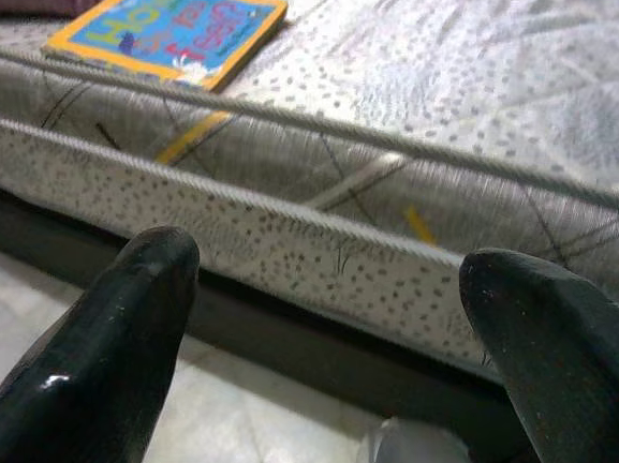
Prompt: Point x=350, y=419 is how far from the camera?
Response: approximately 22.6 in

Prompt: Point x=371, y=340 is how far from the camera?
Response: approximately 17.6 in

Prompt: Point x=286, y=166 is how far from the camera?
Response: approximately 13.5 in

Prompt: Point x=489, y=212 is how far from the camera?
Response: approximately 11.4 in

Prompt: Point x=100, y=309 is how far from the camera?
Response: approximately 2.5 in

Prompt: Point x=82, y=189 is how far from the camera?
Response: approximately 19.0 in

